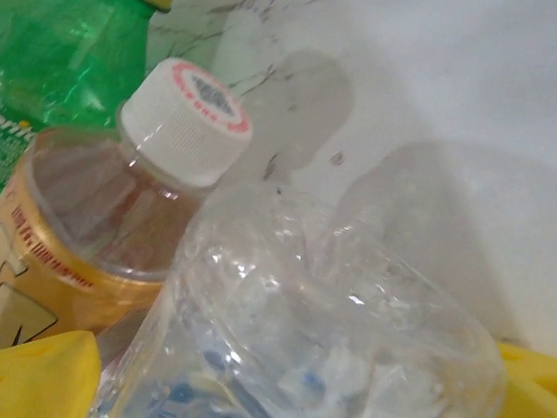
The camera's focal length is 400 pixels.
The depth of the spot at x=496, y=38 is 9.1 cm.
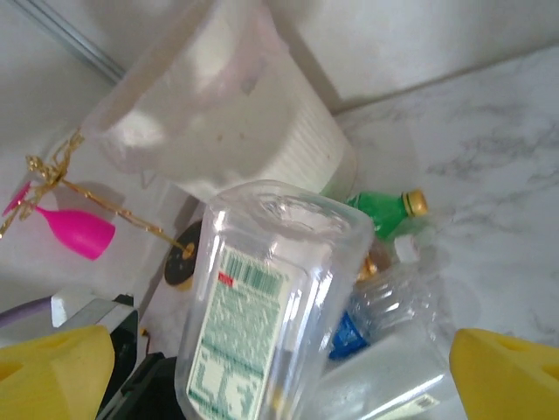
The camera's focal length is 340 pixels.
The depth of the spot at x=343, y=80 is 58.9 cm.
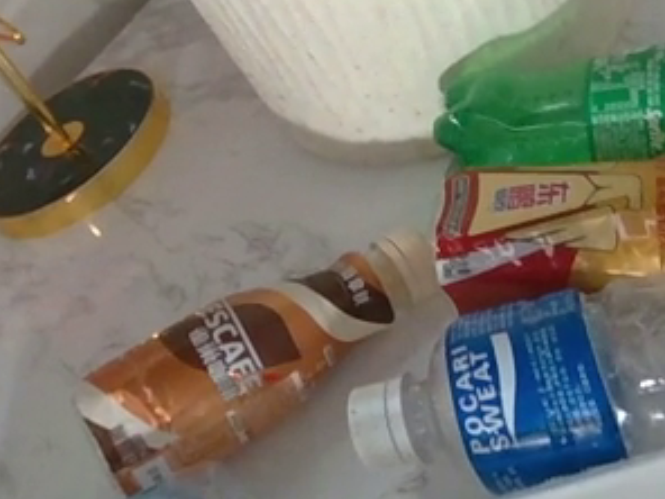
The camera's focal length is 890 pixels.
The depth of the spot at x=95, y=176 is 56.1 cm.
